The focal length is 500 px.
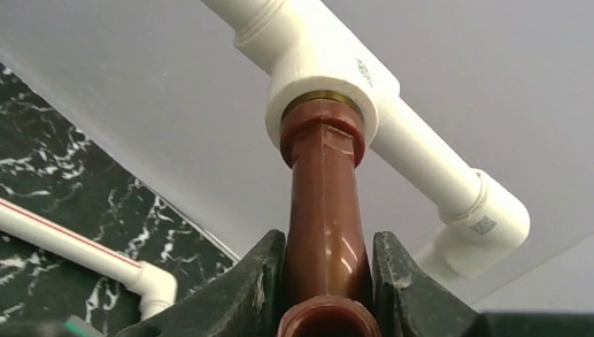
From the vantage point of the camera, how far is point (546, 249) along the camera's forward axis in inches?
26.20

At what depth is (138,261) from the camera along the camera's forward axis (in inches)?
21.69

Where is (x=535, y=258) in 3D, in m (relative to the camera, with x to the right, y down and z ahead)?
(0.343, 0.128, 0.675)

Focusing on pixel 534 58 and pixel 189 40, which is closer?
pixel 534 58

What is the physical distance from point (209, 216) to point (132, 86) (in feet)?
0.65

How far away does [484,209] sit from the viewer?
23.3 cm

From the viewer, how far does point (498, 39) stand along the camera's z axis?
0.55 meters

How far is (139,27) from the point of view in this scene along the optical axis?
0.61 metres

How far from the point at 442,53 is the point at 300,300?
51.6 cm

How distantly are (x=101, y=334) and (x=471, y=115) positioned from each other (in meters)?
0.47

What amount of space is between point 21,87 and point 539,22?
1.987 feet

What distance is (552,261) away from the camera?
662mm

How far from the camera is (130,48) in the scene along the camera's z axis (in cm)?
62.0

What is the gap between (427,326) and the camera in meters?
0.07

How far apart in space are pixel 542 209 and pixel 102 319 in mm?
547

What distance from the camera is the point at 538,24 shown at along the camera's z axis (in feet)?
1.76

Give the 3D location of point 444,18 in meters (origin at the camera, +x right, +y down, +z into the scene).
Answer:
(0.168, -0.170, 0.554)

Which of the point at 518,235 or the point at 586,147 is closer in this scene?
the point at 518,235

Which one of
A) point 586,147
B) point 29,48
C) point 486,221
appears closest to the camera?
point 486,221

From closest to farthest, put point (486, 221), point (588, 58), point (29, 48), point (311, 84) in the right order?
point (311, 84)
point (486, 221)
point (588, 58)
point (29, 48)

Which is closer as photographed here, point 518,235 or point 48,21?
point 518,235

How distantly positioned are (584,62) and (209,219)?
20.44 inches

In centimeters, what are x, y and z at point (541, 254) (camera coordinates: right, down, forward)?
(34.9, 12.3, 67.1)
